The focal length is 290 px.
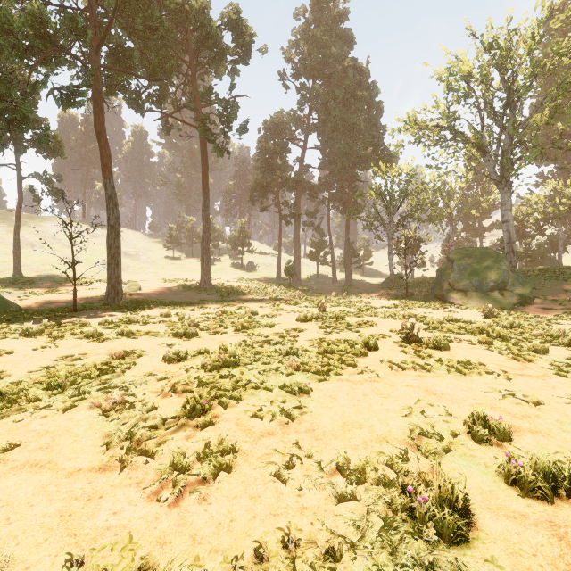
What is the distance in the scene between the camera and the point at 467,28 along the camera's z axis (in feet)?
70.7

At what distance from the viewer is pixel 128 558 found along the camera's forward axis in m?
2.26

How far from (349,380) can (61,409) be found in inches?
201

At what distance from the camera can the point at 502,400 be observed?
5.17 meters

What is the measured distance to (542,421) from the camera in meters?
4.44

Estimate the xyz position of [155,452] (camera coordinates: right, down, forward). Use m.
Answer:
(-1.60, 2.07, 3.53)

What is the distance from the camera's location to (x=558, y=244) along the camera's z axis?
38500 millimetres

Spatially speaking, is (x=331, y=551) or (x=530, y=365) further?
(x=530, y=365)

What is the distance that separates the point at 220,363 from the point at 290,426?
2.99 m

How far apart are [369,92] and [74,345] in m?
41.5

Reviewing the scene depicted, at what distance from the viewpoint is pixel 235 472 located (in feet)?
10.7

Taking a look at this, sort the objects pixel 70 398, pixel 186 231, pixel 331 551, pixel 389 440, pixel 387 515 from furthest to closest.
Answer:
1. pixel 186 231
2. pixel 70 398
3. pixel 389 440
4. pixel 387 515
5. pixel 331 551

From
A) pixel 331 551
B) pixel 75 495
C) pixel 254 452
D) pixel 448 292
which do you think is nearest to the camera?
pixel 331 551

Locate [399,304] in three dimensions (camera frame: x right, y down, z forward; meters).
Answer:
(7.35, 1.24, 18.44)

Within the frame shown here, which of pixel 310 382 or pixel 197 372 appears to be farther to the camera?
pixel 197 372

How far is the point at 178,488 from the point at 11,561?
4.16 feet

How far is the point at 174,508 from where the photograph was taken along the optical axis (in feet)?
9.07

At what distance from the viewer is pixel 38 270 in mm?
34406

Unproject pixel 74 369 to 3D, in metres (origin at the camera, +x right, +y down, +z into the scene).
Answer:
(-4.71, 1.88, 6.38)

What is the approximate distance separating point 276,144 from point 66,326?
135 feet

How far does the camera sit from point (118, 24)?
75.6 feet

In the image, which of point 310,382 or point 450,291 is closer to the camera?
point 310,382

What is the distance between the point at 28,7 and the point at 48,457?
76.9 ft
